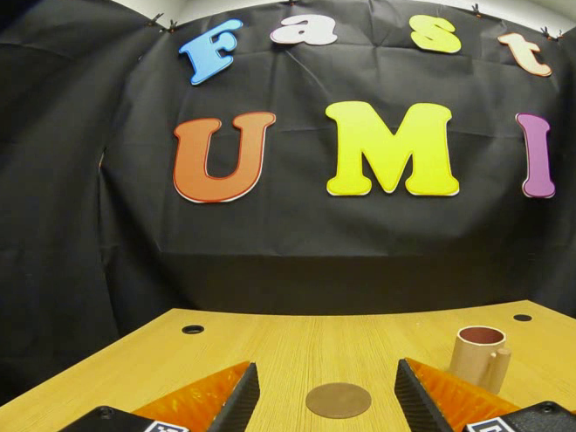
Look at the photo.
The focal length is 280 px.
nearest pick (the point at column 363, row 99, the point at column 299, row 327):
the point at column 299, row 327
range to the point at column 505, row 133:
60.5 cm
farther target (the point at column 398, row 315, the point at column 229, row 145):
the point at column 229, row 145
the point at column 509, row 233 z distance from camera:
59.5 cm
est. distance the point at column 341, row 226 to the point at column 505, row 133:
59.6 cm
the point at column 341, row 226 depth value:
66.2 cm
